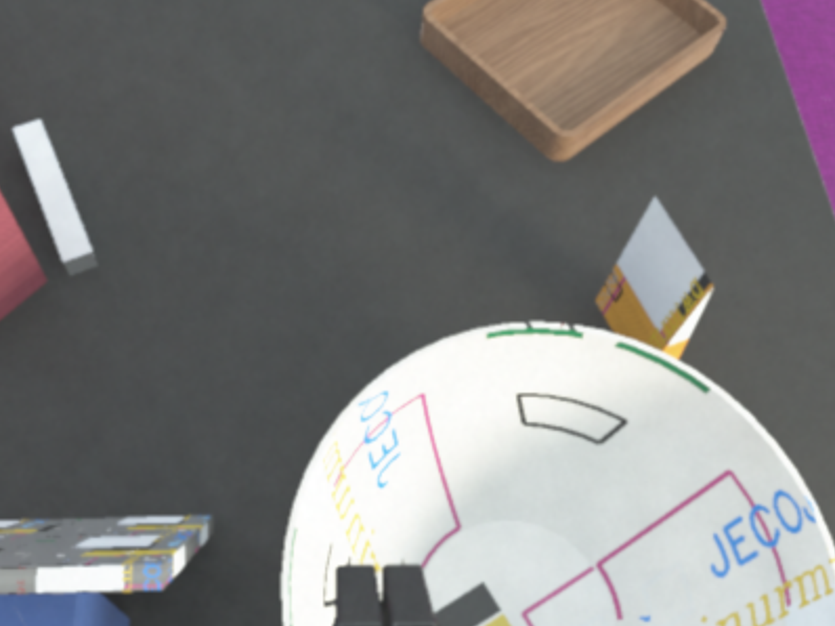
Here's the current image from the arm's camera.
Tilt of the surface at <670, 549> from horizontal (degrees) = 56
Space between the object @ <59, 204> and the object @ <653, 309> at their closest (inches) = 8.8
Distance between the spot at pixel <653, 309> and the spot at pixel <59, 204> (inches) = 10.2
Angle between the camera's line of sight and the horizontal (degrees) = 63
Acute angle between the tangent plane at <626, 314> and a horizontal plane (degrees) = 90
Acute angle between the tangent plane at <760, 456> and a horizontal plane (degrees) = 80
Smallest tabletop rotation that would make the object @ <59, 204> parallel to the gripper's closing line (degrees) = 65
